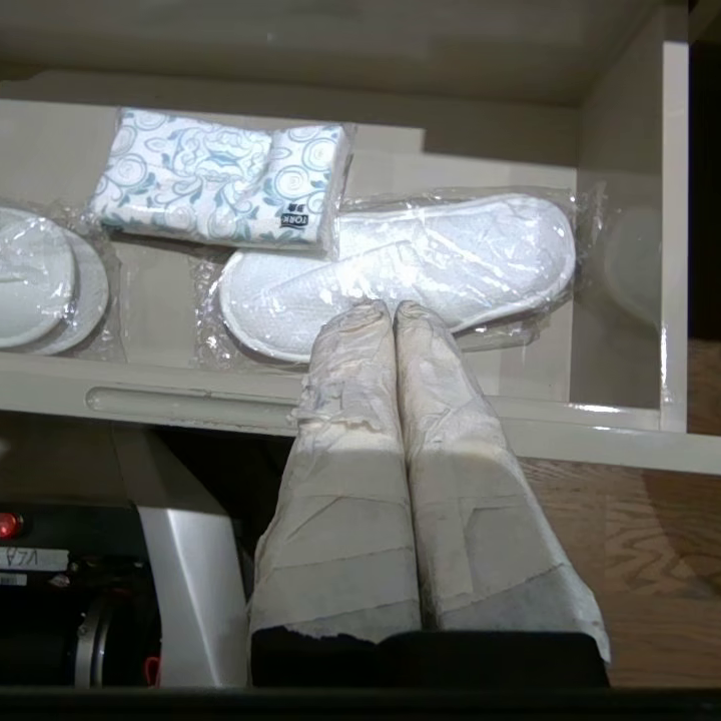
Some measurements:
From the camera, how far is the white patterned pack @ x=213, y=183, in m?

0.496 m from the camera.

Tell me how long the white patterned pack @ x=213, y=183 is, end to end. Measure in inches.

around 7.4 in

